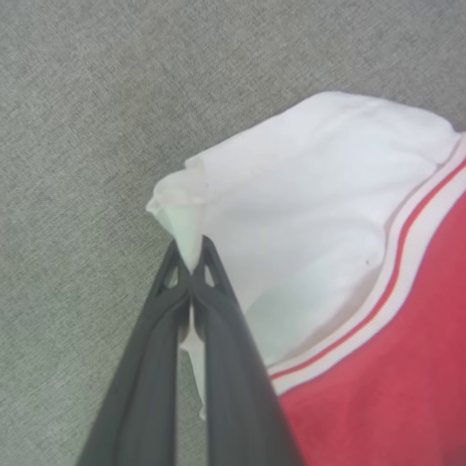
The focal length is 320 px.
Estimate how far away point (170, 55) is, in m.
0.143
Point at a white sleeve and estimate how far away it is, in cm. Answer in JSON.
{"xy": [309, 188], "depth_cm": 13.9}
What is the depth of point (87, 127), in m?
0.144
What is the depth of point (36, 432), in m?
0.146
